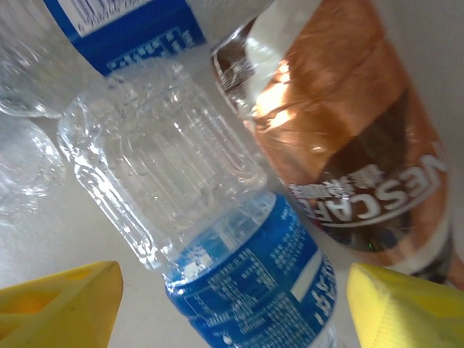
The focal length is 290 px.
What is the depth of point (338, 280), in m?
0.156
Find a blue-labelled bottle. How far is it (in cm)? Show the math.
Pixel: (168, 170)
Opposite edges: (146, 266), (265, 175)
Span in the image = sqrt((265 - 146)**2 + (266 - 175)**2) = 150 px
Real span ~ 5.8 cm
Distance from the camera = focal length * real span / span in the image = 290 * 5.8 / 150 = 11.2 cm
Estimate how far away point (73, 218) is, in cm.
17.2
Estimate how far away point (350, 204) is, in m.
0.092
